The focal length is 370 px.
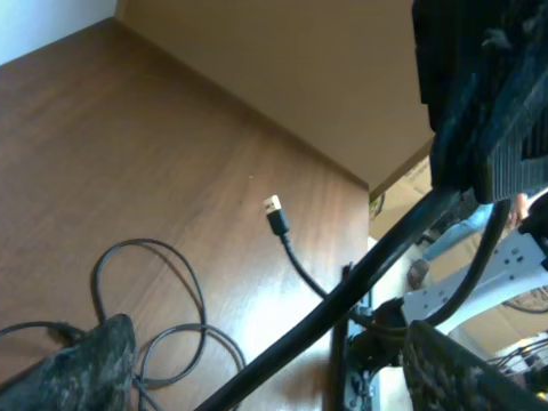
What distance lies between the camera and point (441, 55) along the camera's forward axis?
0.15 metres

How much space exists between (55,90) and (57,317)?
1.414 feet

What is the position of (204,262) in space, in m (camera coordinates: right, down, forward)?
(-0.113, 0.093, 0.609)

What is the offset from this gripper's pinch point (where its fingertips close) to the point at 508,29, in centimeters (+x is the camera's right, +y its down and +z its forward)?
(6.7, -8.4, 0.8)

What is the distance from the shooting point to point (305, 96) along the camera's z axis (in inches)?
37.81

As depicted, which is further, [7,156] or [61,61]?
[61,61]

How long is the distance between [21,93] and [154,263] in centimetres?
37.9

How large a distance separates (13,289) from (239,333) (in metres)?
0.30

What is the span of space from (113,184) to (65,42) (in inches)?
14.88

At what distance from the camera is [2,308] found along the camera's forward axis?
425 mm

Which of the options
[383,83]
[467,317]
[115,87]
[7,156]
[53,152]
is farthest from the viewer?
[383,83]

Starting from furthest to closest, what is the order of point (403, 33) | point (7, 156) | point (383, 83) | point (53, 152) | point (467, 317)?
point (383, 83) → point (403, 33) → point (53, 152) → point (7, 156) → point (467, 317)

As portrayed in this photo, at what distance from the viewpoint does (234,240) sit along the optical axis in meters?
0.67

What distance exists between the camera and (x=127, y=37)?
0.89 metres

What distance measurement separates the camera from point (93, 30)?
841mm

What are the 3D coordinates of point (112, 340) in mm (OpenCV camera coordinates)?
(-35, 29, 80)

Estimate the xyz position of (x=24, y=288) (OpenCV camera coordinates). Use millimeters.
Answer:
(-303, 101, 449)

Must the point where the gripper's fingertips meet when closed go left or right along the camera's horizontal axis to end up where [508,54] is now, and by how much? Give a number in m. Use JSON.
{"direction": "right", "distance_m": 0.064}

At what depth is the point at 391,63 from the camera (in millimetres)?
873

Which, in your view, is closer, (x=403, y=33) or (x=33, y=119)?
(x=33, y=119)

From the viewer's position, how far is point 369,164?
41.19 inches

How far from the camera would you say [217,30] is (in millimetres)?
902

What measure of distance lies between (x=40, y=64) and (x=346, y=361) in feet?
2.51

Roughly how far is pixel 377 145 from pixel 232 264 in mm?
576

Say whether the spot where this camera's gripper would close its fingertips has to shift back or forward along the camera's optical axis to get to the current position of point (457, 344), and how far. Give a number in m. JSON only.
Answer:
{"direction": "back", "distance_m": 0.018}

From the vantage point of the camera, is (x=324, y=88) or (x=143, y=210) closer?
(x=143, y=210)

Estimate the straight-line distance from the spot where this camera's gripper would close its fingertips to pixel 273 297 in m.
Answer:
0.56
